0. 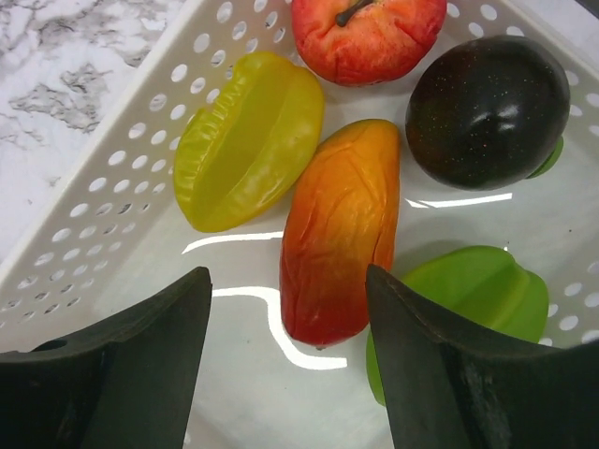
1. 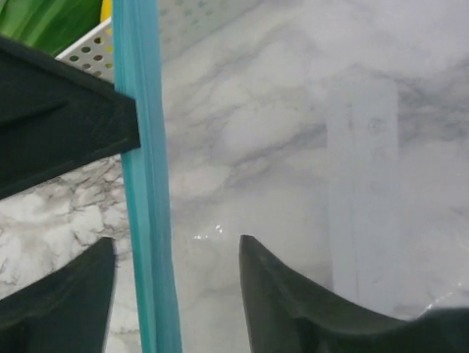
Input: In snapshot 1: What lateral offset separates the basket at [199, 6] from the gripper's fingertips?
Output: 1.5 cm to the right
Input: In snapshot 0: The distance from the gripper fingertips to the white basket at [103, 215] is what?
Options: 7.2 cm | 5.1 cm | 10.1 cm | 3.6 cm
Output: 10.1 cm
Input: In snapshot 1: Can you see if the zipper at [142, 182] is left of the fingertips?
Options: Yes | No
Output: Yes
